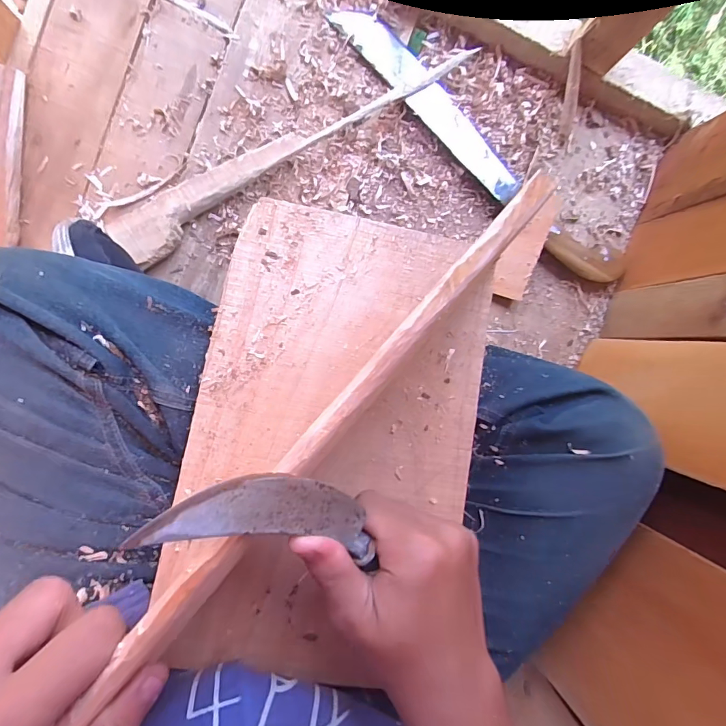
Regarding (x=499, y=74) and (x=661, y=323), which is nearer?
(x=661, y=323)

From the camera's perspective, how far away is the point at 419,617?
0.192 metres

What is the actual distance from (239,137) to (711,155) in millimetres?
498

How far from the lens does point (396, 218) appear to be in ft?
1.606

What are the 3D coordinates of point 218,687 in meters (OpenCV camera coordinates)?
(-0.081, 0.182, 0.237)

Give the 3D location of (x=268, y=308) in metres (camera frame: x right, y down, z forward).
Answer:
(-0.069, -0.040, 0.307)

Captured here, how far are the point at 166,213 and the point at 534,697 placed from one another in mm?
609

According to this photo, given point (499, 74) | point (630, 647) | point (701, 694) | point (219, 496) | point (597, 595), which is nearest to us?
point (219, 496)

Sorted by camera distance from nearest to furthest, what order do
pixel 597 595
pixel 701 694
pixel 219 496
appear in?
pixel 219 496 < pixel 701 694 < pixel 597 595

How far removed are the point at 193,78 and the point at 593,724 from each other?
70.3 centimetres

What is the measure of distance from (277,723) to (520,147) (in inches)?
22.76

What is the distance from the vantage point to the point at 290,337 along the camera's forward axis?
30.8 centimetres

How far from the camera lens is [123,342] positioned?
0.274m

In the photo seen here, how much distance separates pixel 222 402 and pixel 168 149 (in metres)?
0.326

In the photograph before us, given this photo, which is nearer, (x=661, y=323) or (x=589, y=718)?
(x=589, y=718)

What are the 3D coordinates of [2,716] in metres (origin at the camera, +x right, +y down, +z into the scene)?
(-0.112, 0.110, 0.131)

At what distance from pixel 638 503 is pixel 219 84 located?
1.858 ft

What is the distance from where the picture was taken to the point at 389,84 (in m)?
0.465

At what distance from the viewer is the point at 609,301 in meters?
0.519

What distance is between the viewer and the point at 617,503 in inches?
12.60

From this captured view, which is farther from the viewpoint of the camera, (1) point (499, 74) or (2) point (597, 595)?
(1) point (499, 74)

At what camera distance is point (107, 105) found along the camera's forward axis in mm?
446

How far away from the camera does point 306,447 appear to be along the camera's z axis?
17.5cm
